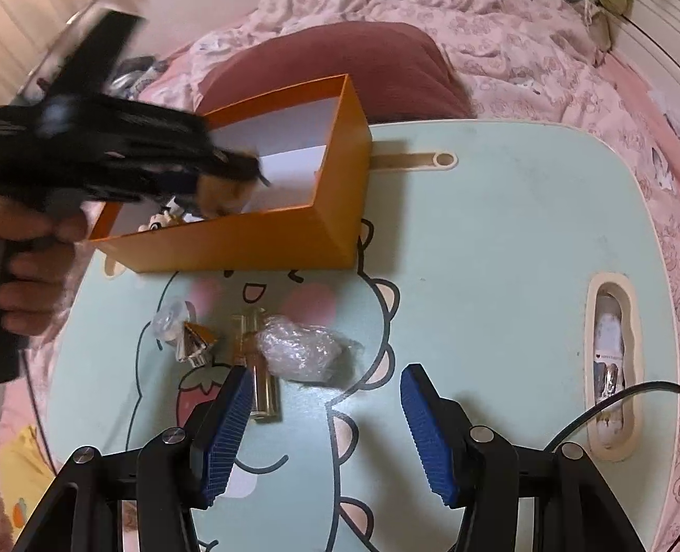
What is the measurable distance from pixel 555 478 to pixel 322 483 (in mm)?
130

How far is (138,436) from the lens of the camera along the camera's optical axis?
0.201m

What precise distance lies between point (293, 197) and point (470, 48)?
0.415 metres

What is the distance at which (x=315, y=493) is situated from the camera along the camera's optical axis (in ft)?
0.488

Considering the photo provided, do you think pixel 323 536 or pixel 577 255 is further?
pixel 577 255

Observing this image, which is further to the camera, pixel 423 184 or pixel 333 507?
pixel 423 184

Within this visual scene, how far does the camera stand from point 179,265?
24.7cm

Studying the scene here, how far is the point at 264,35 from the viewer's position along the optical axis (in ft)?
2.276

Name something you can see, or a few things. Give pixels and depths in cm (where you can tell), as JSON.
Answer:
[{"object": "shiny cone", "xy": [197, 346], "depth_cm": 20.7}, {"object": "black cable", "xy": [657, 386]}, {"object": "box", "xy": [273, 241], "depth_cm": 18.5}, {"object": "green cartoon table", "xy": [484, 246], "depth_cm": 18.4}, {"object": "small glass bottle", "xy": [260, 382]}]

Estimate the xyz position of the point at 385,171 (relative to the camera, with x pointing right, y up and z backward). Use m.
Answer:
(0.035, 0.080, -0.237)

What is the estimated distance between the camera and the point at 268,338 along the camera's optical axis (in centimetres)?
17.5

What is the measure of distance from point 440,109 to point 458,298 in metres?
0.178

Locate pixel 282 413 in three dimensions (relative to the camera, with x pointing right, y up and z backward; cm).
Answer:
(-3.3, -8.1, -17.7)

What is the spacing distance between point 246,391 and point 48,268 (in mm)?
139

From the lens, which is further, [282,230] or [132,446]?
[132,446]

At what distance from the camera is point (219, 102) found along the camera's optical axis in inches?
11.71

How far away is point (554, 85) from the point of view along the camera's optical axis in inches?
12.76

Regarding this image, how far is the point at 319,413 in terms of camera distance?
17.1 cm
